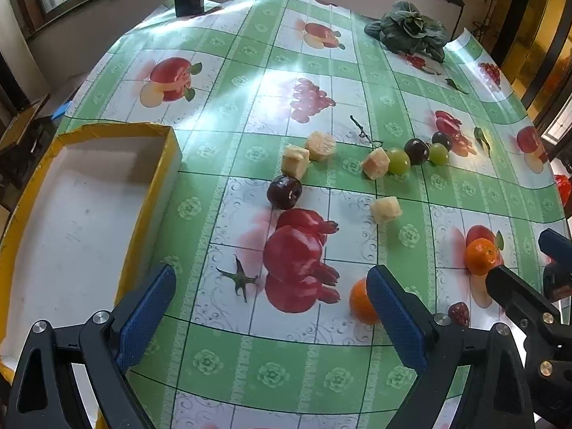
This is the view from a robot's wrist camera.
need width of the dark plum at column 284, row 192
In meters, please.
My estimate is 0.027m.

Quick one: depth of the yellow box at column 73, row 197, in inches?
Somewhere near 8.4in.

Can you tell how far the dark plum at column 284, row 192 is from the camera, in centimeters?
Close to 19.9cm.

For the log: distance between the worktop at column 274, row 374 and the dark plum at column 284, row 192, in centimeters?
Around 14.3cm, point to point.

